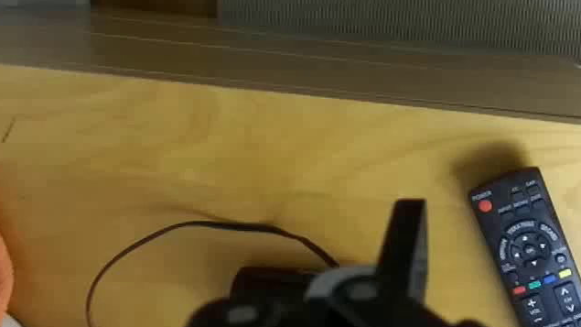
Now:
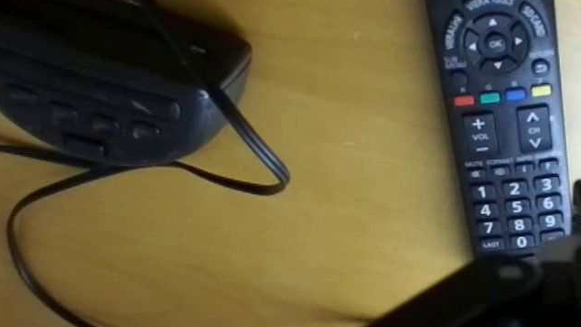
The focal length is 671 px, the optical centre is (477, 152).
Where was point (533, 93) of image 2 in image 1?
[561, 276]
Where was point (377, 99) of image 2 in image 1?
[466, 302]
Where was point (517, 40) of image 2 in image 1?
[542, 245]
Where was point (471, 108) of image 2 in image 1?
[524, 294]
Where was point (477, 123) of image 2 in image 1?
[530, 302]
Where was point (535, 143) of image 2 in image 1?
[571, 308]
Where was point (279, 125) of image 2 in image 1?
out of view
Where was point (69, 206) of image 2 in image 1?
out of view
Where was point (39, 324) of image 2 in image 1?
out of view
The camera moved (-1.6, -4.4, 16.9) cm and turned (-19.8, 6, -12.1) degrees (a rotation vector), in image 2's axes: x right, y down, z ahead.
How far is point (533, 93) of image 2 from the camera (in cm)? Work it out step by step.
In image 1: (561, 276)
Lens distortion: small
With the camera's turn undone = (561, 276) rotated by (19.8, -6, 12.1) degrees = (487, 51)
Parallax in x = 487 - 533 = -46 px
Pixels from centre = 487 - 477 = 10 px
Depth = (focal length × move right - pixels from centre × move ahead) / parallax = (671 × (-1.6) - 10 × 16.9) / (-46) = (-1073.6 - 169) / (-46) = -1242.6 / (-46) = 27.0 cm
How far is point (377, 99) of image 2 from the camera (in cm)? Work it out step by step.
In image 1: (466, 302)
Lens distortion: small
With the camera's turn undone = (466, 302) rotated by (19.8, -6, 12.1) degrees = (389, 56)
Parallax in y = 56 - 99 = -43 px
Pixels from centre = 56 - 152 = -96 px
Depth = (focal length × move down - pixels from centre × move ahead) / parallax = (671 × (-4.4) - (-96) × 16.9) / (-43) = (-2952.4 - (-1622.4)) / (-43) = -1330 / (-43) = 30.9 cm
